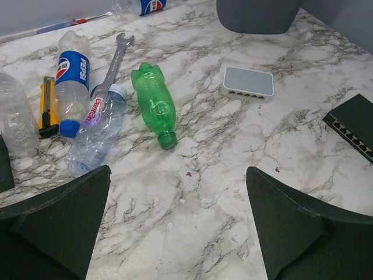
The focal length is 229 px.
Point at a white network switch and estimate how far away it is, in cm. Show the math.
Location: (248, 81)
Endpoints: (223, 80), (273, 87)
Apparent size = √((273 - 223)² + (87 - 80)²) = 50 px
Real size ≈ 10.4 cm
Depth = focal length · real size / apparent size = 229 · 10.4 / 50 = 47.6 cm
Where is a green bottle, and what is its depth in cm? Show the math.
Location: (153, 104)
Endpoints: (141, 63), (171, 147)
Apparent size = √((171 - 141)² + (147 - 63)²) = 89 px
Real size ≈ 16.1 cm
Depth = focal length · real size / apparent size = 229 · 16.1 / 89 = 41.4 cm
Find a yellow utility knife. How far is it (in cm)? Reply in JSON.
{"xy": [47, 108], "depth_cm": 41.0}
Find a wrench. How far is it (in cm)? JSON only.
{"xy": [114, 62], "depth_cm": 50.3}
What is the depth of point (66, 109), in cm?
38.2
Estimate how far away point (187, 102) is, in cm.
45.9
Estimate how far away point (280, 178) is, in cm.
38.3
